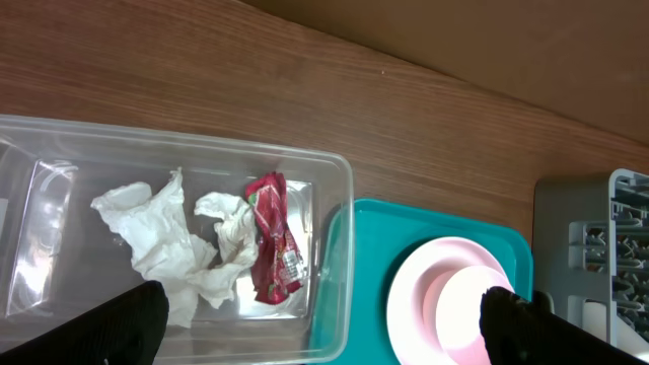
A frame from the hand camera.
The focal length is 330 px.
the pale pink plate at x=449, y=253 distance along gripper axis (centimetres): 27.4
side offset the pale pink plate at x=449, y=253 (centimetres; use signs: + is left): -16.2
